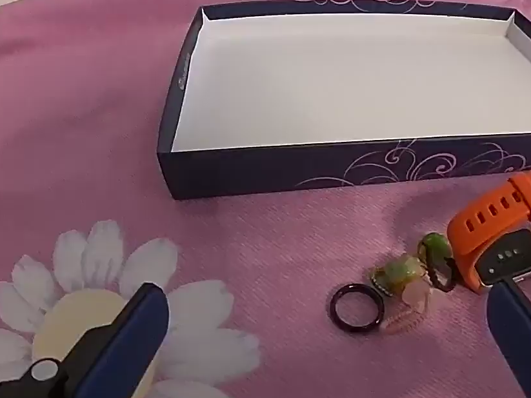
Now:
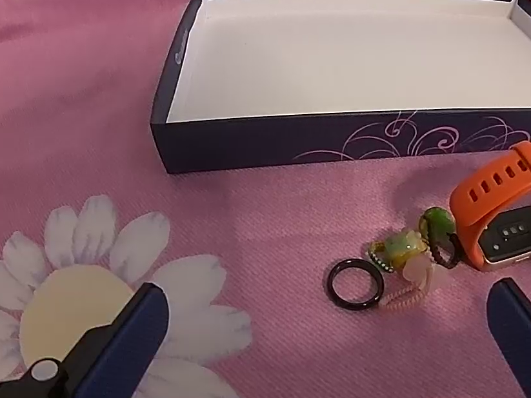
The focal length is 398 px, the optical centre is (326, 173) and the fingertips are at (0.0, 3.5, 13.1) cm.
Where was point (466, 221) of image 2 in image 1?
[462, 250]
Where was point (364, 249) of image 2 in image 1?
[366, 274]
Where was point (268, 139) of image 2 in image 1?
[271, 166]
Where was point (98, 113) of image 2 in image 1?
[102, 136]
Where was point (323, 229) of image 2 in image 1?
[326, 254]
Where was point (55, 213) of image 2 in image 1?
[63, 237]
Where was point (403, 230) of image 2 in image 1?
[403, 256]
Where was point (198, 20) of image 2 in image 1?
[200, 42]
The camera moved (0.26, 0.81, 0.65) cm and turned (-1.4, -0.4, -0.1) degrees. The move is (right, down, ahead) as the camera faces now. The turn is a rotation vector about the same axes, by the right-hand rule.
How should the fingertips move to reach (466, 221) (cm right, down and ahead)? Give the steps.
Same point in image 1: (462, 250)
Lens distortion: too large to triangulate
Estimated depth: about 13.2 cm
Right of the camera: about 4.9 cm
Down from the camera: about 1.7 cm
From the fingertips = (right, down, depth) - fingertips = (4.9, 1.7, 13.2) - (0.0, 3.5, 13.1) = (4.9, -1.8, 0.1) cm
If I closed now, would that point be between the fingertips? maybe
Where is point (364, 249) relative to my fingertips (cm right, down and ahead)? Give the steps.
Same point in image 1: (366, 274)
Lens distortion: too large to triangulate
Estimated depth: about 16.6 cm
Right of the camera = (x - centre x) * depth / focal length = (364 - 326) * 16.6 / 398 = 1.6 cm
Down from the camera = (y - centre y) * depth / focal length = (249 - 173) * 16.6 / 398 = 3.2 cm
From the fingertips = (right, down, depth) - fingertips = (1.6, 3.2, 16.6) - (0.0, 3.5, 13.1) = (1.6, -0.3, 3.5) cm
If I closed now, would that point be between the fingertips? no
